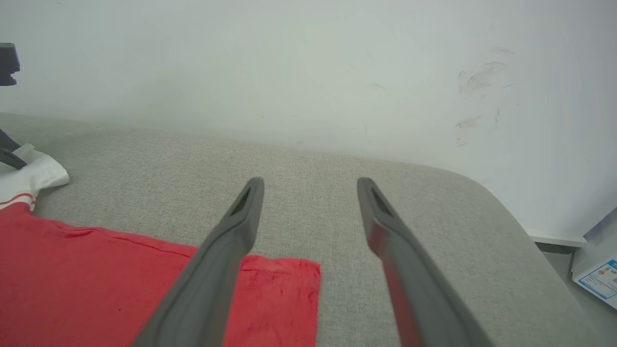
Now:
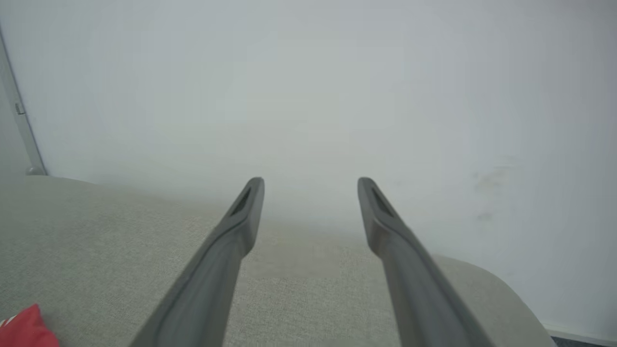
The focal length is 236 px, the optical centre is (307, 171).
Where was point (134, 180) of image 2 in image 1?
[63, 107]
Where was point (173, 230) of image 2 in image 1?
[94, 151]
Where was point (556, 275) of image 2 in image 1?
[533, 180]
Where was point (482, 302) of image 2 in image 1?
[464, 204]
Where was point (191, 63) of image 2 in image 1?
out of view
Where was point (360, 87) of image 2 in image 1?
out of view
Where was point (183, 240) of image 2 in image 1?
[105, 160]
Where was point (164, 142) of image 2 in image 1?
[83, 53]
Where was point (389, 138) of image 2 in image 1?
[366, 23]
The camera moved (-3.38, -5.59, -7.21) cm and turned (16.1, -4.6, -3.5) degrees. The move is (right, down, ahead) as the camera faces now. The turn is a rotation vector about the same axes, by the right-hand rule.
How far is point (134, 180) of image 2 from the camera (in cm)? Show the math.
Match in image 1: (63, 107)
Lens distortion: too large to triangulate
Estimated depth ~ 73.9 cm
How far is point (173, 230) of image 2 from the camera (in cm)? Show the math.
Match in image 1: (94, 151)
Lens distortion: too large to triangulate
Estimated depth ~ 40.0 cm
